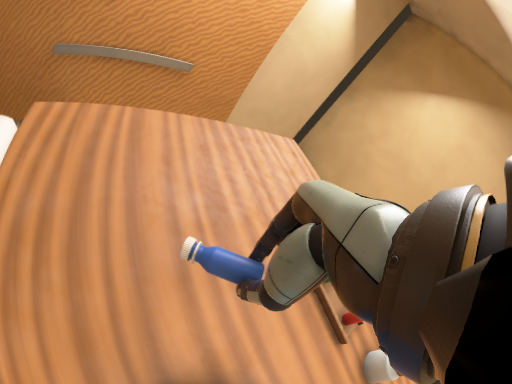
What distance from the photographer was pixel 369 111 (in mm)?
1956

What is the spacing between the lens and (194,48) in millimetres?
1078

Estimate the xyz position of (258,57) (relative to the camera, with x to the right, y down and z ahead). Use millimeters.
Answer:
(19, -1022, 1316)

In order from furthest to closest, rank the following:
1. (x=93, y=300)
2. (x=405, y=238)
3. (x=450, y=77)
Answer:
(x=450, y=77) > (x=93, y=300) > (x=405, y=238)

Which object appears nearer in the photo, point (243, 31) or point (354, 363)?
point (354, 363)

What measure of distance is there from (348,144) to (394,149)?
1.883 feet

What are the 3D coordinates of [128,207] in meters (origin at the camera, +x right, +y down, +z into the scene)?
(-0.179, 0.022, 0.247)

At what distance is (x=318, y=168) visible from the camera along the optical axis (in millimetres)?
2542

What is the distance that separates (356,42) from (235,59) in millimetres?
1315

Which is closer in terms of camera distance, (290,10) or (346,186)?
(290,10)

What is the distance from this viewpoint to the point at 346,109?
2185 mm

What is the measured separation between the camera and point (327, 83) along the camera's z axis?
1900mm

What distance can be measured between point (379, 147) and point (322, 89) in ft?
2.91

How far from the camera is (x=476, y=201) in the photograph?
0.03 meters

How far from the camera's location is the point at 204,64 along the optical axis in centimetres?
121.2

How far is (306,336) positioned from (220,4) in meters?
1.55

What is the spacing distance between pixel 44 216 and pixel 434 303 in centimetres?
33.2

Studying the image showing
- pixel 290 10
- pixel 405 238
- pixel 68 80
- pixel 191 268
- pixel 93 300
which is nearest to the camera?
pixel 405 238

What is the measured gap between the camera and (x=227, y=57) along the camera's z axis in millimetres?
1231

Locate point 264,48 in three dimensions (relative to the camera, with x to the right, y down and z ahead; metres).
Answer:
(0.064, -1.074, 1.263)

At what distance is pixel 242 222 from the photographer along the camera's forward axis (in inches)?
13.66

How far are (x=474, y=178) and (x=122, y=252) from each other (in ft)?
7.77
